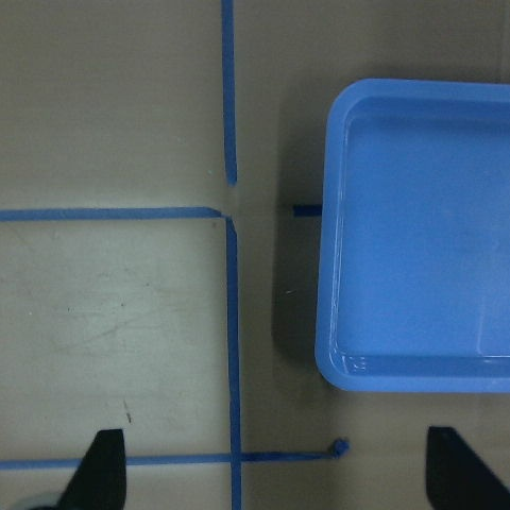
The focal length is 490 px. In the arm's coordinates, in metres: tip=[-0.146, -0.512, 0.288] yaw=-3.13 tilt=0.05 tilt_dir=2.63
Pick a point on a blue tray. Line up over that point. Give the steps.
Blue tray: pixel (447, 266)
Going straight down, the gripper lands at: (242, 276)
Offset right in the picture ≈ 0.191 m
Offset up in the picture ≈ 0.004 m
Picture right, in the arm's axes = (cos(yaw), sin(yaw)) = (cos(-3.13), sin(-3.13)) = (-1.000, -0.012)
Picture up, in the arm's axes = (-sin(yaw), cos(yaw)) = (0.012, -1.000)
Move = offset right * picture right + offset up * picture up = 0.191 * (-1.000, -0.012) + 0.004 * (0.012, -1.000) = (-0.191, -0.006) m
Target = tip + move = (-0.146, -0.512) + (-0.191, -0.006) = (-0.337, -0.518) m
Length of the move = sqrt((-0.191)^2 + (-0.006)^2) = 0.191 m
Lined up before the move (within 0.02 m)? 0.191 >= 0.02, so no
